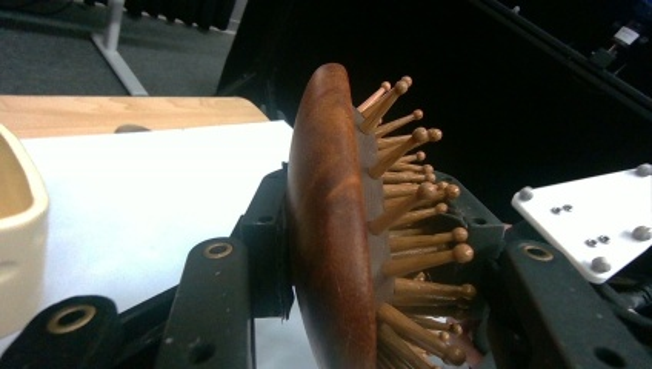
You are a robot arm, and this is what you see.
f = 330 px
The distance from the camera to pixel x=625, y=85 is 79.7 cm.
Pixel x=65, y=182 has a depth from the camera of 29.8 cm.
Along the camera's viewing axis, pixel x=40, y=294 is 20.3 cm out.
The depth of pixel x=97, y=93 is 129.7 cm.
